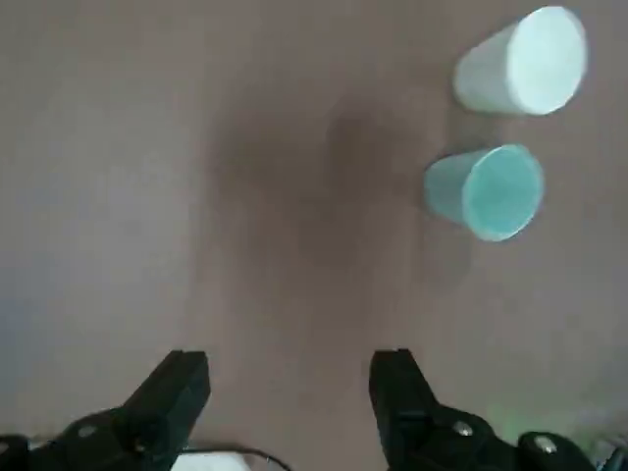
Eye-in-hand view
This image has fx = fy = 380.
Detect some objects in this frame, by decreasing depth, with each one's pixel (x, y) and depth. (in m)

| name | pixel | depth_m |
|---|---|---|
| teal cup | [497, 192] | 0.341 |
| white cup | [535, 65] | 0.292 |

